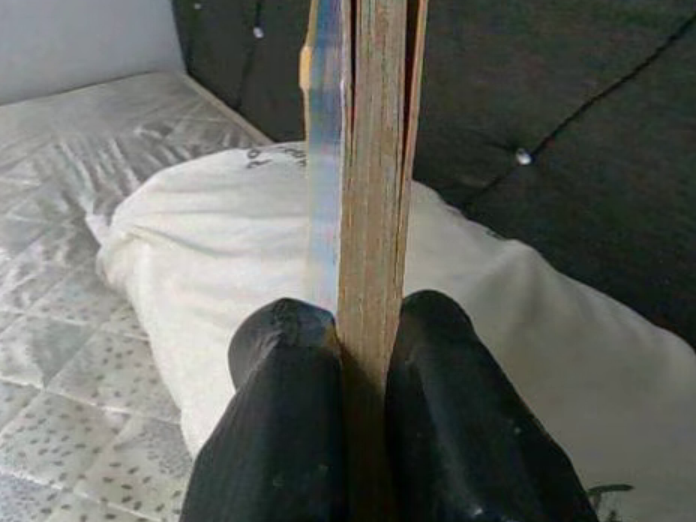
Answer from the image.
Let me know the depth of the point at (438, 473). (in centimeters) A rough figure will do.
Approximately 6 centimeters.
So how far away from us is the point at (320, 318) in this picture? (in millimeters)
It's roughly 84 millimeters from the lens.
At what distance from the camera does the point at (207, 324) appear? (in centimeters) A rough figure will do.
46 centimeters, roughly.
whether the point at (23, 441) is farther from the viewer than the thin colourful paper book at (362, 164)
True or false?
true
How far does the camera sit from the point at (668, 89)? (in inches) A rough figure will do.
It's about 17 inches away.
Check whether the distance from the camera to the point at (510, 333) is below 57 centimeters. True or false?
true
